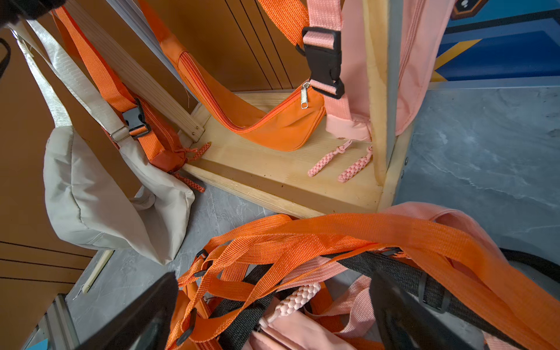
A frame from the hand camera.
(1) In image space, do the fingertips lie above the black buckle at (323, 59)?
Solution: no
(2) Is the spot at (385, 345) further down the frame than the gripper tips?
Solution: yes
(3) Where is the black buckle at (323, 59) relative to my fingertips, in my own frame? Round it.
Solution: 5 centimeters right; 9 centimeters up; 15 centimeters forward
